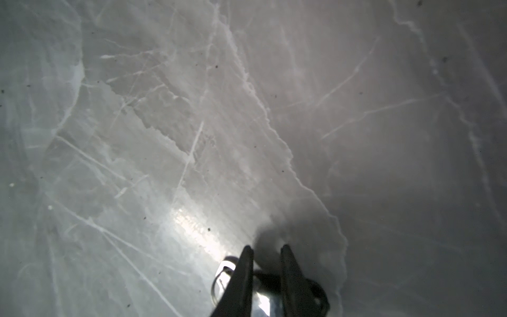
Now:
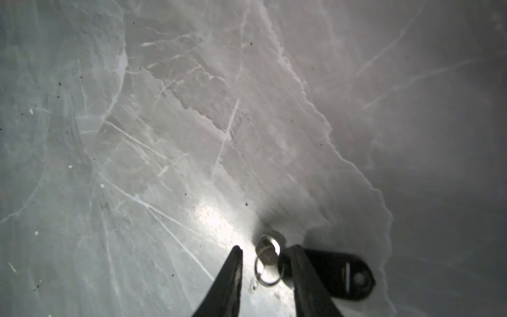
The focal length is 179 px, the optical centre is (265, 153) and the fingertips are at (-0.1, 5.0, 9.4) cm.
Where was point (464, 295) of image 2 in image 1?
[409, 315]
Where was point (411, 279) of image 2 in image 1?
[363, 302]
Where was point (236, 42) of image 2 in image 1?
[201, 63]
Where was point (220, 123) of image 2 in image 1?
[183, 145]
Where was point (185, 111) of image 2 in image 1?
[147, 131]
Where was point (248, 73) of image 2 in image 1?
[213, 96]
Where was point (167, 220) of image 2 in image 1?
[124, 246]
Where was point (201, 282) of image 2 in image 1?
[159, 312]
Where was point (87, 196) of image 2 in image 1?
[31, 219]
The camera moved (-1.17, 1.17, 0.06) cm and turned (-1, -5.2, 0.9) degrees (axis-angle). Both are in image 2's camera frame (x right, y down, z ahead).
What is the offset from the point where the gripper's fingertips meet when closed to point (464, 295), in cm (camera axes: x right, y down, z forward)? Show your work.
Match in image 1: (409, 315)
Lens distortion: small, but non-square pixels can throw off triangulation
Depth by eye ≈ 8.1 cm
Right of the camera ≈ 9.1 cm
Down from the camera ≈ 6.1 cm
Offset = (right, down, depth) − fingertips = (9.1, 6.1, 8.1) − (-0.1, 5.0, 9.4) = (9.2, 1.1, -1.3) cm
Would closing now pinch that exact spot? no
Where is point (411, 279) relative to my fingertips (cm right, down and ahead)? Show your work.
Match in image 1: (363, 302)
Lens distortion: small
With the camera's turn undone = (363, 302) rotated by (1, 5.2, -0.9) degrees = (386, 303)
Shift in x = 386 − 411 = -25 px
Pixels from centre = 386 − 265 = 121 px
Depth = (focal length × move right − pixels from centre × move ahead) ÷ shift = (179 × (-1.17) − 121 × 0.06) ÷ (-25) = (-209.43 − 7.26) ÷ (-25) = -216.69 ÷ (-25) = 8.7 cm
Right of the camera ≈ 7.1 cm
Down from the camera ≈ 5.8 cm
Offset = (right, down, depth) − fingertips = (7.1, 5.8, 8.7) − (-0.1, 5.0, 9.4) = (7.2, 0.8, -0.7) cm
Would closing now pinch that exact spot? no
